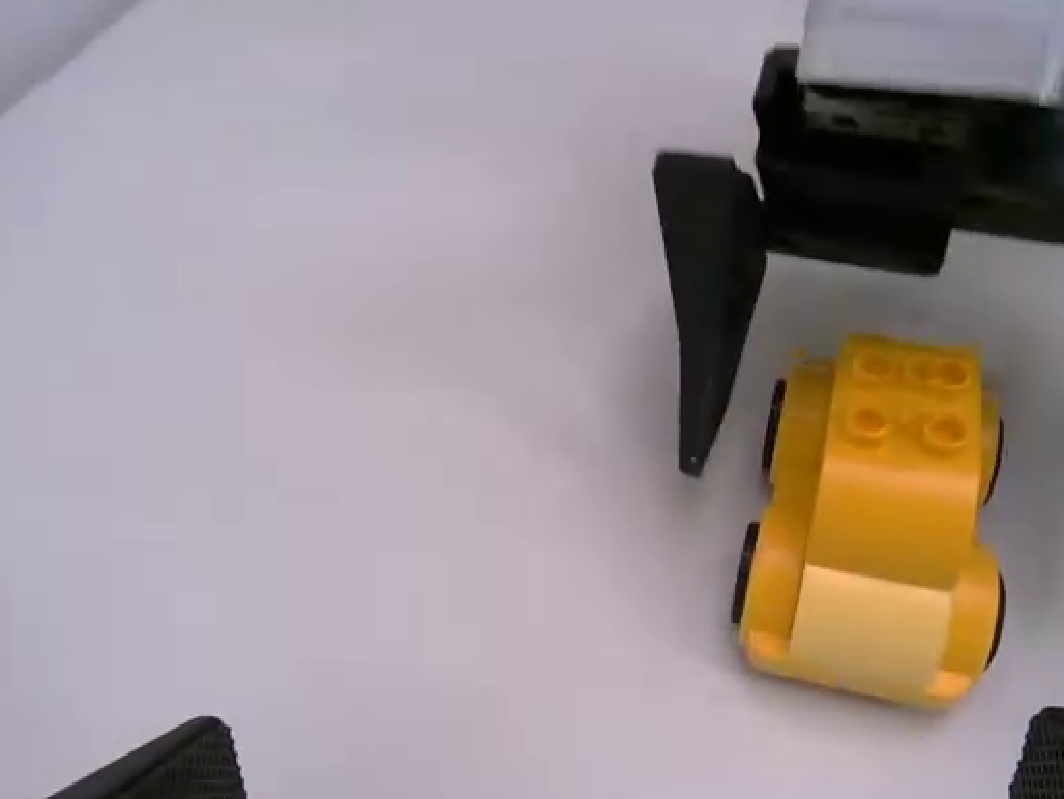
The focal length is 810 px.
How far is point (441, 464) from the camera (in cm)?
24.7
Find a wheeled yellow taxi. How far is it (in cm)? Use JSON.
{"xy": [899, 516], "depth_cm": 16.6}
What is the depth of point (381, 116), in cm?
35.8
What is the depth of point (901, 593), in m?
0.17
